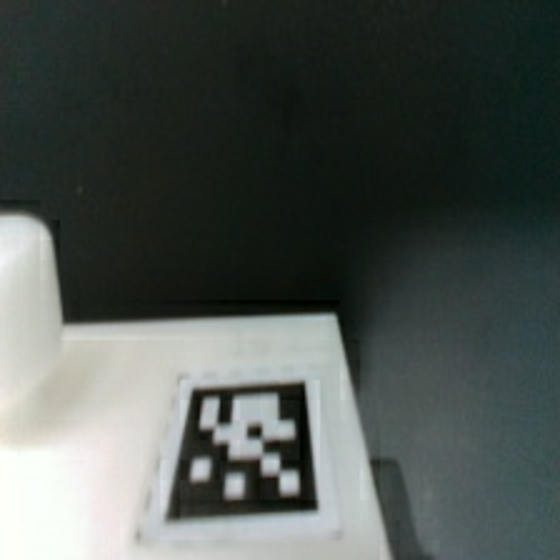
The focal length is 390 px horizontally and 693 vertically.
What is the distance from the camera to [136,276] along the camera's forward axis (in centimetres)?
9.2

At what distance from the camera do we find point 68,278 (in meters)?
0.092

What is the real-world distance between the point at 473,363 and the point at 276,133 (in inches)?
2.28

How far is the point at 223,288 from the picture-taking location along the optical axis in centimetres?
9.3

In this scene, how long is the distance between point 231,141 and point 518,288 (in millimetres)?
70

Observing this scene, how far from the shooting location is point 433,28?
0.083 meters

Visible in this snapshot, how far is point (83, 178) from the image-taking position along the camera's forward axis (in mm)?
88

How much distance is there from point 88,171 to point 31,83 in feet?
0.049

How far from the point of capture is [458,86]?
0.086 metres

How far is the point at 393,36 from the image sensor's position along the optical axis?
0.084m

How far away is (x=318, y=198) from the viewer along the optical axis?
0.295 feet

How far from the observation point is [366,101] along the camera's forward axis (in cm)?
8.6

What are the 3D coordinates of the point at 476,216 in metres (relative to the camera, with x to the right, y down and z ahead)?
(0.044, -0.008, 0.091)

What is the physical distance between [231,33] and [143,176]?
26mm

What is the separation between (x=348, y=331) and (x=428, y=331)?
0.019 meters

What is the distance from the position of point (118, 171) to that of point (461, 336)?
83mm

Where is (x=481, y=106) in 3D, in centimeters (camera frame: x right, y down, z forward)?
(4.3, -2.1, 8.7)

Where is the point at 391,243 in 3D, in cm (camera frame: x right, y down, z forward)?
(2.5, -0.4, 9.2)
